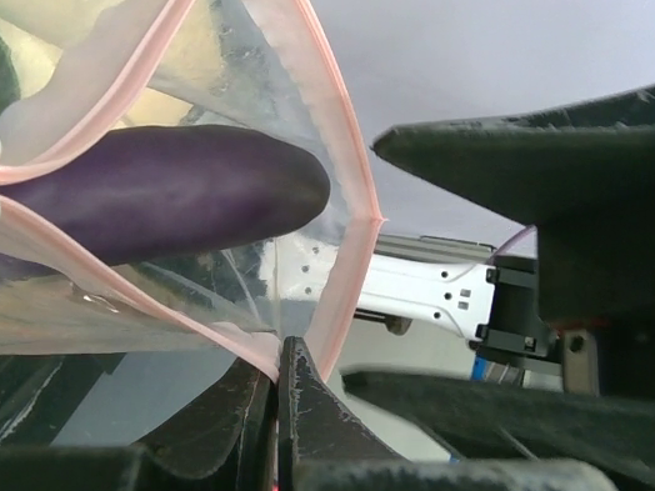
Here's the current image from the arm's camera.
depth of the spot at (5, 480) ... 3.0 cm.
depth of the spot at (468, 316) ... 44.8 cm.
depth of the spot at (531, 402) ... 12.5 cm.
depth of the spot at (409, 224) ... 80.0 cm.
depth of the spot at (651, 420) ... 11.9 cm.
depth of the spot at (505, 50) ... 56.9 cm.
